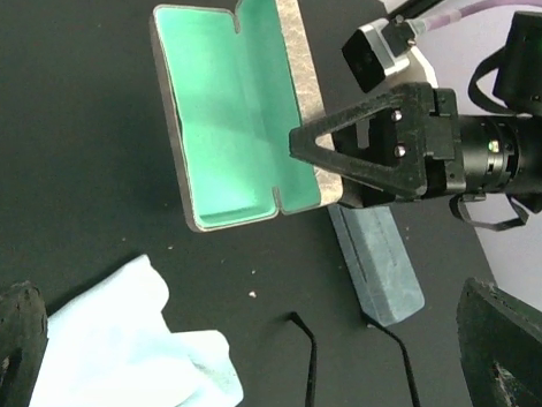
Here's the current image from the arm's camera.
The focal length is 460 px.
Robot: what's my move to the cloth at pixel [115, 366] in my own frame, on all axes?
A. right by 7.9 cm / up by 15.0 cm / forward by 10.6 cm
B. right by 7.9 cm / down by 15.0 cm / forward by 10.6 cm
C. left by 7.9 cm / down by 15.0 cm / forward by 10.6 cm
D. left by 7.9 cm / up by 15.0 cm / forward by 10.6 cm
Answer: C.
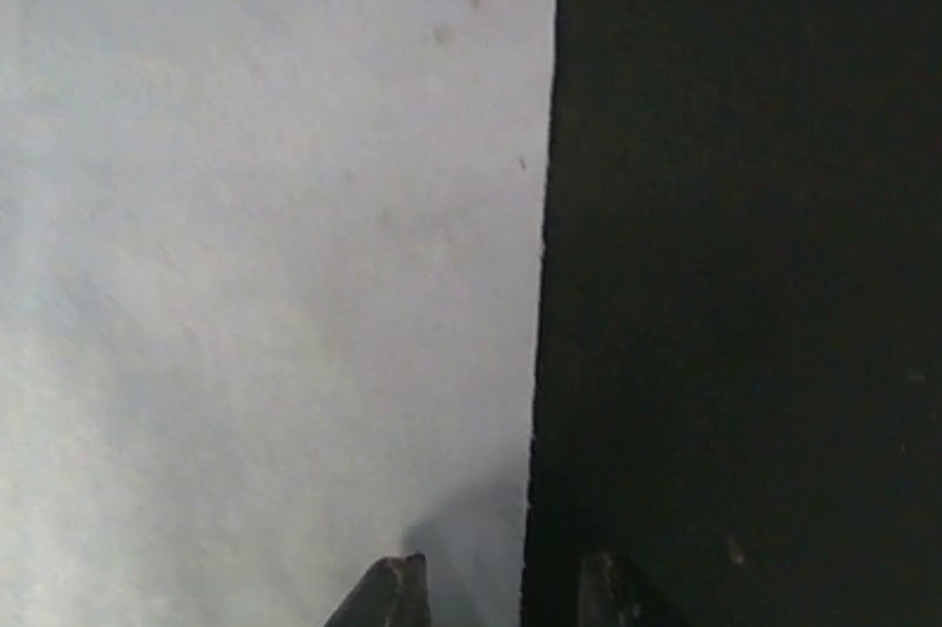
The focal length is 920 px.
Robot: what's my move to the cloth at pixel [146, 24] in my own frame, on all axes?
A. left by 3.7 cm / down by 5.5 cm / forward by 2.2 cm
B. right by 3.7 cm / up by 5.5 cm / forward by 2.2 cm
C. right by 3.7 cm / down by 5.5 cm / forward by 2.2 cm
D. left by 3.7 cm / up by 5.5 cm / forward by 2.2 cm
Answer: D.
